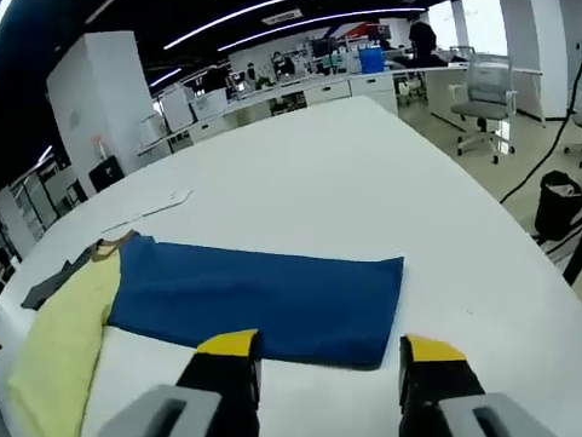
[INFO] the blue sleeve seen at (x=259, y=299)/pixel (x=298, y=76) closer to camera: The blue sleeve seen at (x=259, y=299).
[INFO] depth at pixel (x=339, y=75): 2.4 metres.
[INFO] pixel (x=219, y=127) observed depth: 2.2 metres.
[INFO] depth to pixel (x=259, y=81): 4.8 metres.
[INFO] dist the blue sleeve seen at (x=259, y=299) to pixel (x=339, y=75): 2.8 metres.
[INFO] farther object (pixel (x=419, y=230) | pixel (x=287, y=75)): Pixel (x=287, y=75).
